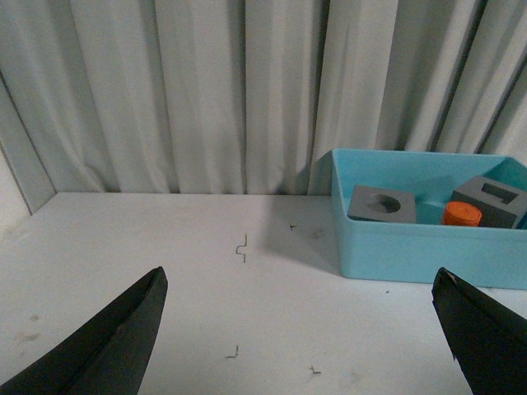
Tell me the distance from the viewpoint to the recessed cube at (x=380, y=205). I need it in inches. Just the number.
19.1
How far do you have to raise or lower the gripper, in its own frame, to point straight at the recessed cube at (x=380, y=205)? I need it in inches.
7.0 down
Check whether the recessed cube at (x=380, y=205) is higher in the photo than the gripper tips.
yes
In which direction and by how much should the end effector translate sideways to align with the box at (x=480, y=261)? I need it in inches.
10.7 right
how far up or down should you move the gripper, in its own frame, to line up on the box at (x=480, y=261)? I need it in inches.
8.1 down
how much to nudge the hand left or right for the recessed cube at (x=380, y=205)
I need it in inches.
6.5 right
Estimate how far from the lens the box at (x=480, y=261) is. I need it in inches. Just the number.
16.5
